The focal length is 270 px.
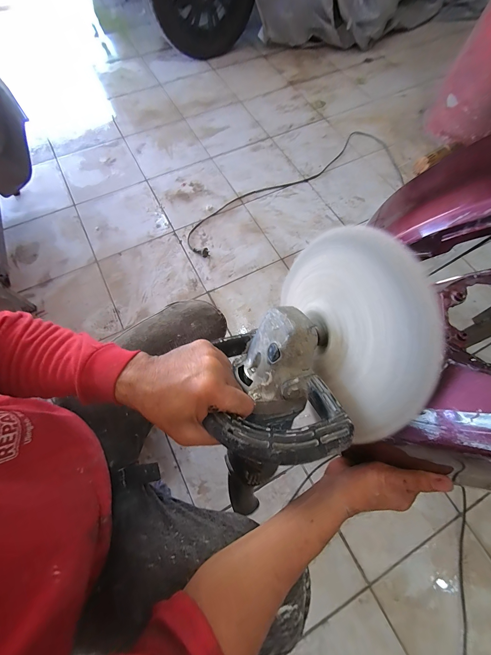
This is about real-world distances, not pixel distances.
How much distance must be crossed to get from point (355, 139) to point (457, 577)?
1.545m

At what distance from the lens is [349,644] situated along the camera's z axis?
1.961ft

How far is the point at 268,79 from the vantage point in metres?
1.366

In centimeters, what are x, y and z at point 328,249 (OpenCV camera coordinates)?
(10.4, -9.8, 33.8)

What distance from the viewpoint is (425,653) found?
0.589 m

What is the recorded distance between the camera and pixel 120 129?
121.5 cm

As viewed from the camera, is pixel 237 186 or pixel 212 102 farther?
pixel 212 102

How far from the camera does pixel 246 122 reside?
1.240 m

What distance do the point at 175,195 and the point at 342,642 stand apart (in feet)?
4.623

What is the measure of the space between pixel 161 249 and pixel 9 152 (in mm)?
482

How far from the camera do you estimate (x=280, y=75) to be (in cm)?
138.0

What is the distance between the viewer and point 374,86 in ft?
4.777

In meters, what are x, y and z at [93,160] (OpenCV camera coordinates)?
(-0.638, -0.703, 1.133)

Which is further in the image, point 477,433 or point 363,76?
point 363,76

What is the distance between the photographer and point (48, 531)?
24.6 cm

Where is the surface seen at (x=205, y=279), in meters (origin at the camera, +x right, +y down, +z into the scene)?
(-0.141, -0.167, 0.943)

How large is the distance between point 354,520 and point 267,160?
1315mm

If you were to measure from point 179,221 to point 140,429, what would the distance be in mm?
800

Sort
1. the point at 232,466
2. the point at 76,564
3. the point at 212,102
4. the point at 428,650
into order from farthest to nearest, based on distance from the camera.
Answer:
1. the point at 212,102
2. the point at 428,650
3. the point at 232,466
4. the point at 76,564

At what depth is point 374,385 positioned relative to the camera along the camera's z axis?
27.3cm

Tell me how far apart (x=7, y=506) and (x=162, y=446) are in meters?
0.569

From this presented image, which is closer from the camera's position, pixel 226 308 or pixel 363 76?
pixel 226 308

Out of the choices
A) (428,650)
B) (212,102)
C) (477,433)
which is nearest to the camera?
(477,433)
